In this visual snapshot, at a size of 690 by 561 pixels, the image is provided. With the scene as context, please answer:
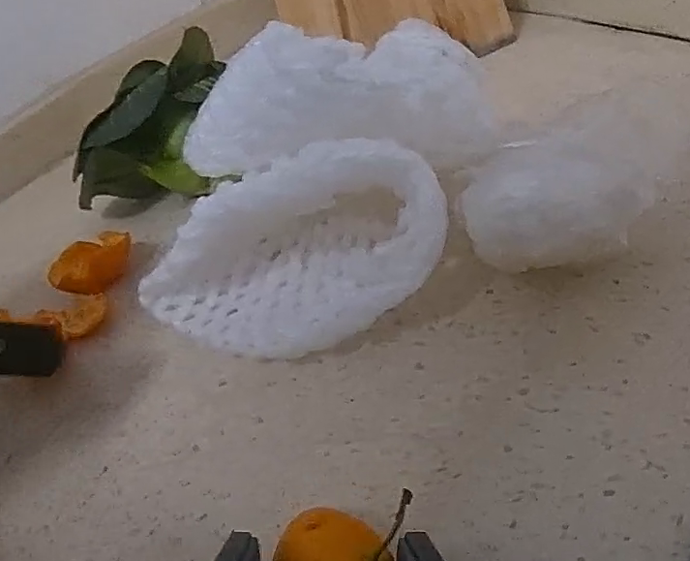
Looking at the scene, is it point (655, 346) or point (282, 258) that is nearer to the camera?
point (655, 346)

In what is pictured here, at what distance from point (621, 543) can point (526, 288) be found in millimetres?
95

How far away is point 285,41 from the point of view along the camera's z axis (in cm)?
19.3

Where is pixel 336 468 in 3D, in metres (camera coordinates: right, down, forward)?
(-0.002, 0.051, 0.192)

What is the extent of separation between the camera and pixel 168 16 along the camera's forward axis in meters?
0.478

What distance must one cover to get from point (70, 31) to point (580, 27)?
12.50 inches

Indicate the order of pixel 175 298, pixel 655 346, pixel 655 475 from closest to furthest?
pixel 655 475, pixel 655 346, pixel 175 298

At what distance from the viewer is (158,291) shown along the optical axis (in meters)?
0.246

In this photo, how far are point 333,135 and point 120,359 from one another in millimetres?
120

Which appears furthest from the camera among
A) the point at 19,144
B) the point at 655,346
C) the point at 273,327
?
the point at 19,144

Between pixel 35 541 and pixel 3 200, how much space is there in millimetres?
295

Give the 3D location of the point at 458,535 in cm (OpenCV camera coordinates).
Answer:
(2.8, 6.1, 16.5)

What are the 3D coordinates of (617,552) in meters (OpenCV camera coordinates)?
(0.063, 0.060, 0.149)

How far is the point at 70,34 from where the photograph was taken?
0.439 m

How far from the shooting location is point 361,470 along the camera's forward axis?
18.9 cm

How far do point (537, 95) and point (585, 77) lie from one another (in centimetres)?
3.0

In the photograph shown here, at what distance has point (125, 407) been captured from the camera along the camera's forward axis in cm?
23.8

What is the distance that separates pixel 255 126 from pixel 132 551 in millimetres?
126

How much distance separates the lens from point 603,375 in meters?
0.190

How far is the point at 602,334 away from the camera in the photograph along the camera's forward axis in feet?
0.663

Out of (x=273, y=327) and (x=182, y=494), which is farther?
(x=273, y=327)

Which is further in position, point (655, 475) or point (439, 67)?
point (439, 67)

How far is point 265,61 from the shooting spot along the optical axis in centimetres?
19.5
